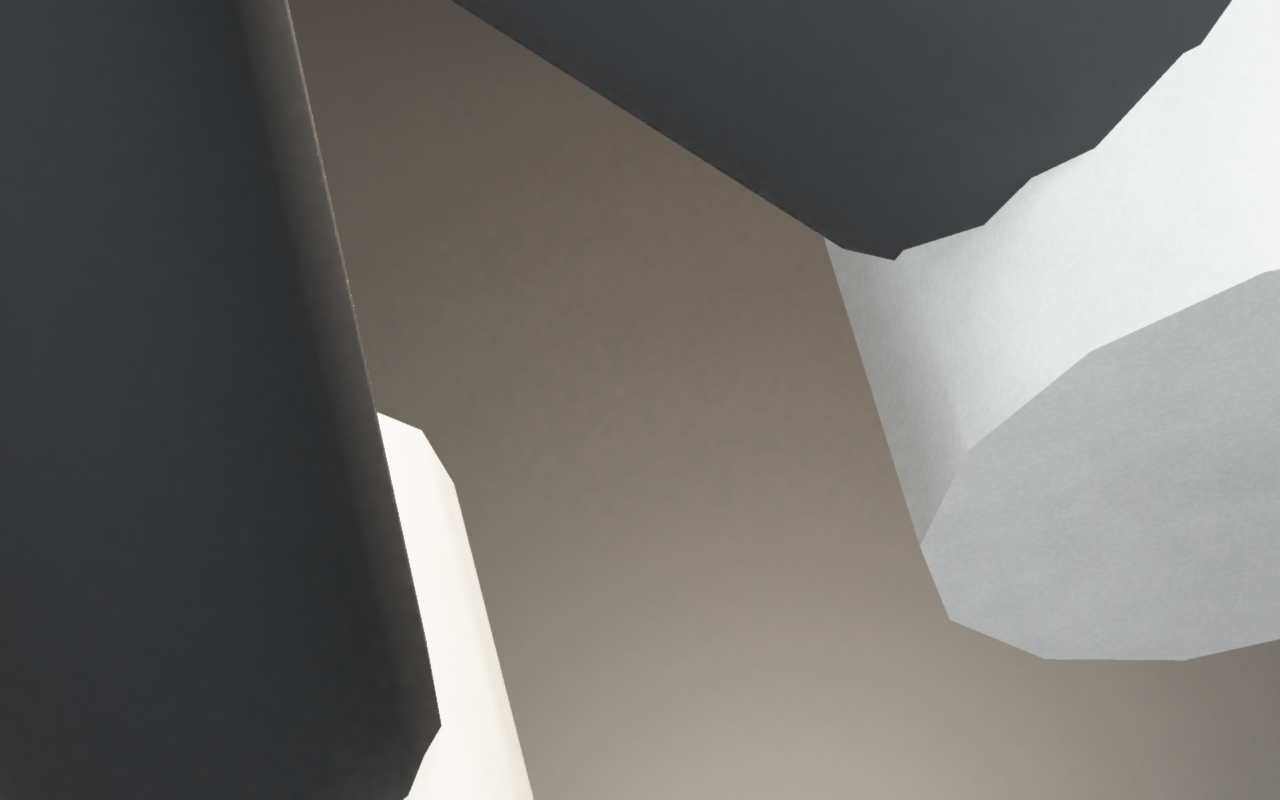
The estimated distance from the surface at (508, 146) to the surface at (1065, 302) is 55.5 cm.
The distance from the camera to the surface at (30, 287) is 61.4 cm.
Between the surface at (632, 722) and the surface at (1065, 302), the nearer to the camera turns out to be the surface at (1065, 302).
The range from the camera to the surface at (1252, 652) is 104.6 cm.
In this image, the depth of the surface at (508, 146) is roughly 111.9 cm.
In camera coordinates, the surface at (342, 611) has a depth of 73.8 cm.
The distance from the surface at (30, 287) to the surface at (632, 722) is 44.0 cm.
